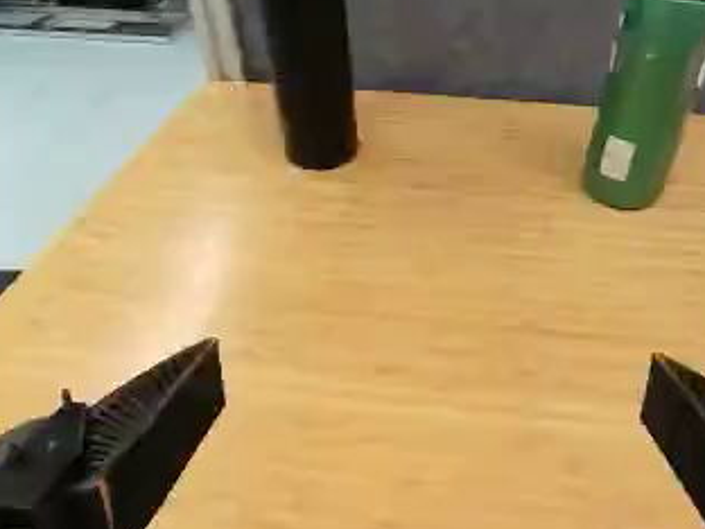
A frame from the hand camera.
Q1. Depth estimate for the green bottle at (663, 91), please.
A1. 35.8cm

Q2. Based on this photo, what's the distance between the green bottle at (663, 91) and point (331, 220)?
A2. 27.9cm

Q3. Looking at this photo, what's the depth of point (39, 35)?
A3. 255.4cm

Q4. Find the distance between point (21, 48) and the camera.
A4. 245.0cm

